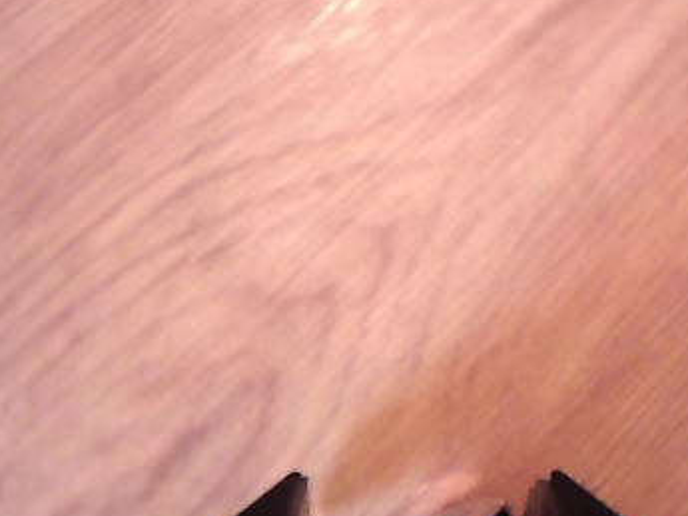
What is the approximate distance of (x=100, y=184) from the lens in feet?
0.459

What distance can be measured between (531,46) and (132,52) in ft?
0.199

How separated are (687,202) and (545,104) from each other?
0.028 m

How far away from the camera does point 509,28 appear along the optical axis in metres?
0.142

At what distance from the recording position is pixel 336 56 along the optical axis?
0.463 feet

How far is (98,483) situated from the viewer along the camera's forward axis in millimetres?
139

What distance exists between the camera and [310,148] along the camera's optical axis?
14.1 cm

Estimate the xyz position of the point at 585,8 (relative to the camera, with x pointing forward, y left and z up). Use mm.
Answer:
(142, -38, 39)

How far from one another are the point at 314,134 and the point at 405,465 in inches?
2.10

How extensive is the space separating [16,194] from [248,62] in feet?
0.130

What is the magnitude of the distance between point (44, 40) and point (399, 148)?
5.5 cm

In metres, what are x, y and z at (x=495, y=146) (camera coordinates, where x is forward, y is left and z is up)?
(0.141, -0.024, 0.017)

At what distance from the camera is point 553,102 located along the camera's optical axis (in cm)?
14.2

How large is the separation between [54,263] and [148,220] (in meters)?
0.015

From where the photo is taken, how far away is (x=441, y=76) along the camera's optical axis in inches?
5.57

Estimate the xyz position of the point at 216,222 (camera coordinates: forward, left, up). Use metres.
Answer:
(0.140, 0.019, 0.005)

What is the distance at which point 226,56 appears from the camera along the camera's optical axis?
141 millimetres

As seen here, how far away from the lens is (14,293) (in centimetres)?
13.9
